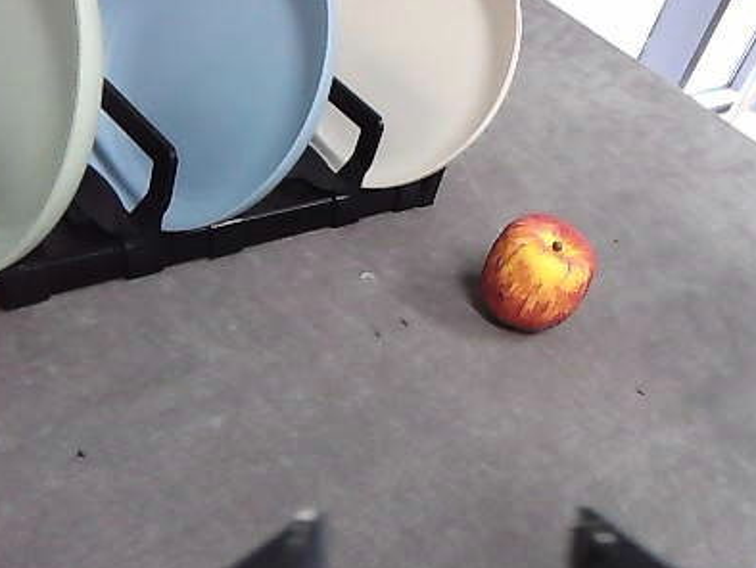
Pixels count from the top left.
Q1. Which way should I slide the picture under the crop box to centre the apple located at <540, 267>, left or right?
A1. Left

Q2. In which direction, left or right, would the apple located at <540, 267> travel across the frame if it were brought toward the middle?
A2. Left

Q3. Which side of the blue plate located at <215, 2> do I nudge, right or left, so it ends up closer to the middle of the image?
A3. Left

